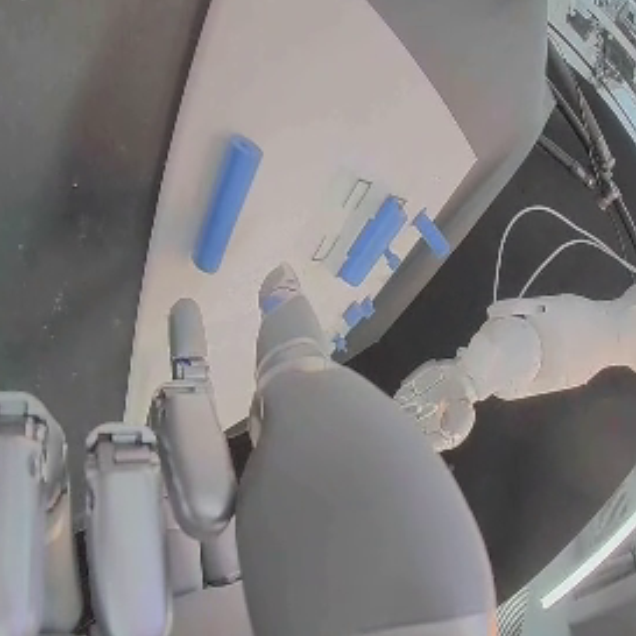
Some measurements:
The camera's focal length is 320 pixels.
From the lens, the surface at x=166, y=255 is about 5.2 inches away.
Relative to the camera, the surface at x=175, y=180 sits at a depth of 4.4 inches.
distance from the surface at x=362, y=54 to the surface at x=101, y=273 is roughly 5.7 inches
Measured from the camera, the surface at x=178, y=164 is 4.2 inches away.
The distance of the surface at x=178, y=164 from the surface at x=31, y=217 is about 2.2 inches.
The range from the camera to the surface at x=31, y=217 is 2.9 inches.
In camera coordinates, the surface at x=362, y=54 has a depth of 5.4 inches.
